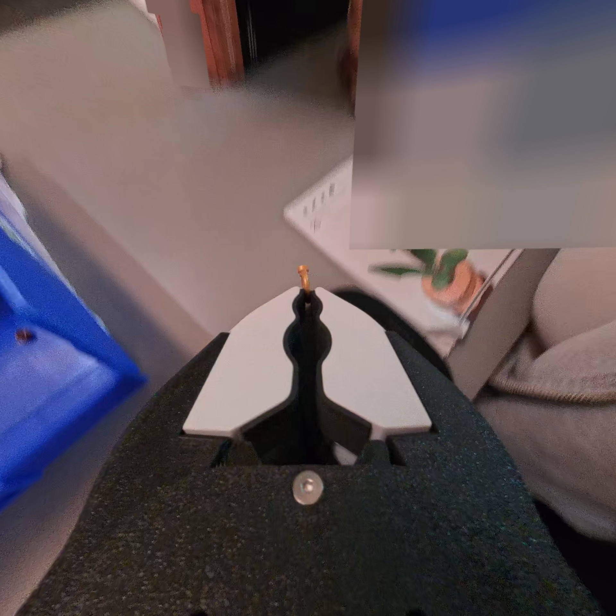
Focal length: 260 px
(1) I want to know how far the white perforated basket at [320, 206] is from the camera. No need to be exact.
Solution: ~24 centimeters
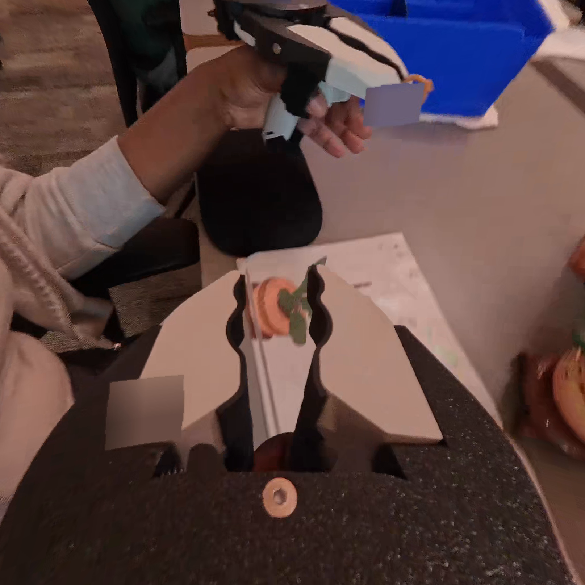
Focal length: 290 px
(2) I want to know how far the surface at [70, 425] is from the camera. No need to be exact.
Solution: ~6 centimeters
